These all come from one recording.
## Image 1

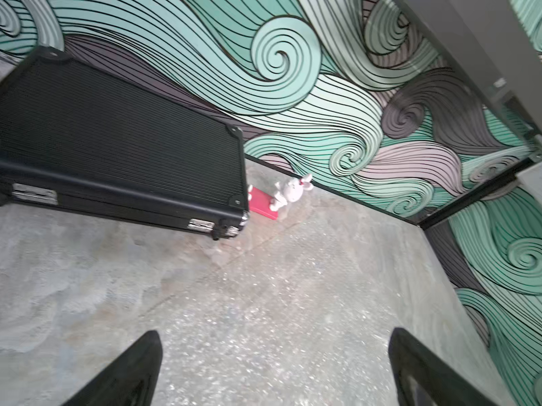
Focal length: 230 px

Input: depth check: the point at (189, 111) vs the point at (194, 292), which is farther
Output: The point at (189, 111)
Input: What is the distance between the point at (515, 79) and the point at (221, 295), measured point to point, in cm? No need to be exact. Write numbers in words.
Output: Forty-eight centimetres
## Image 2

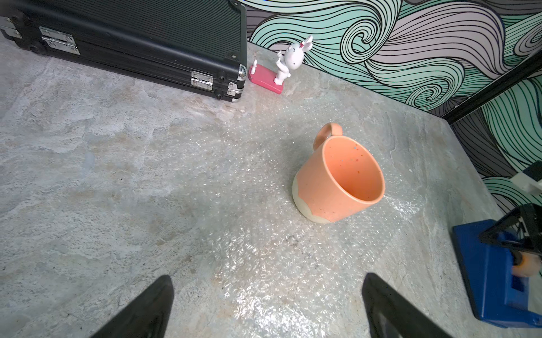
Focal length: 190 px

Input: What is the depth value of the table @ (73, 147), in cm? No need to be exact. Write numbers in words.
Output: Twenty-two centimetres
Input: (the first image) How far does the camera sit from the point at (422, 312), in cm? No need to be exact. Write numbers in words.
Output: Fifty-three centimetres
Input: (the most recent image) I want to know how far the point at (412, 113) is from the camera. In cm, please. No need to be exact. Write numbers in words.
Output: Sixty centimetres
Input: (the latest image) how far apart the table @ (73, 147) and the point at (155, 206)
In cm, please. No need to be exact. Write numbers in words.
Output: Eleven centimetres
